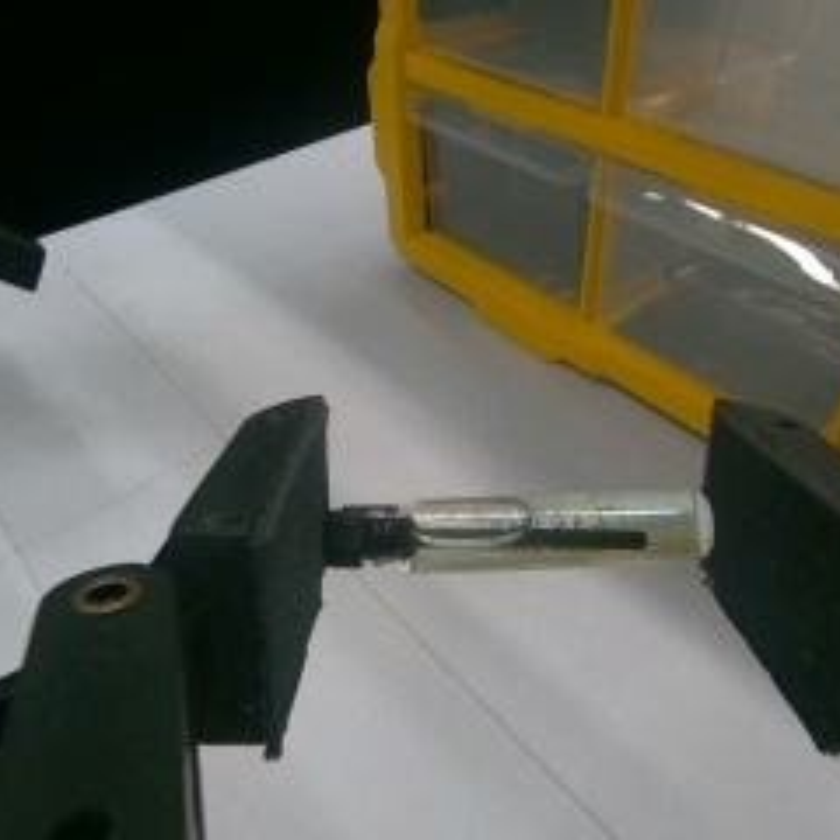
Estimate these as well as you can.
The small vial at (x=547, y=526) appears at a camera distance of 84 mm.
